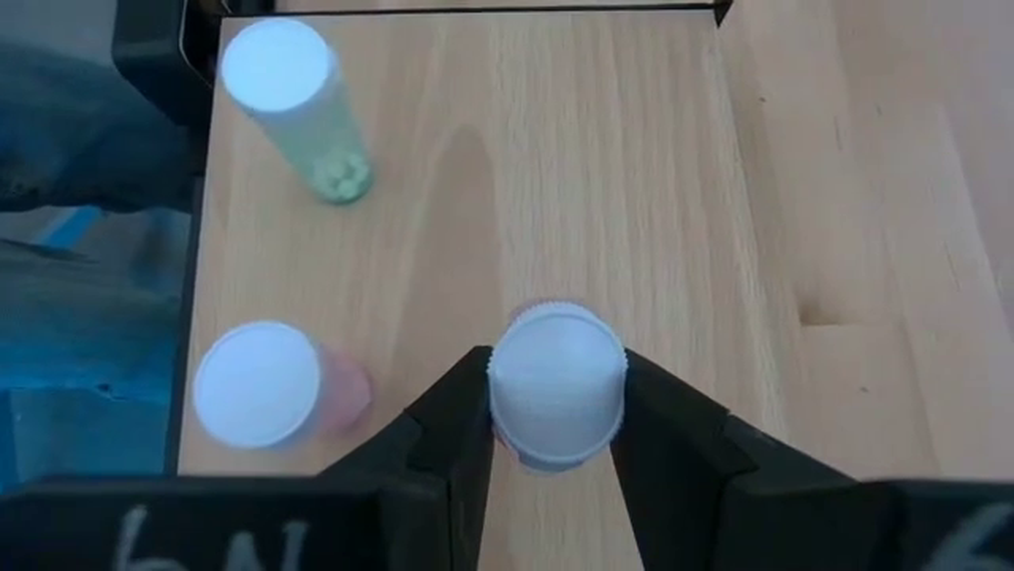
(1) How far off is the white-capped pinkish bottle at (555, 389) from whoever took this picture? (in mm) Reply in plain English.
Solution: 90 mm from the camera.
(2) How far does the greenish bottle at (297, 99) lie from the point of view of this shot? (in mm) Reply in plain English.
Solution: 122 mm or so.
(3) Measure the width of the white-capped pinkish bottle at (555, 389) from the image. (in mm) Reply in plain English.
Solution: Looks like 24 mm.
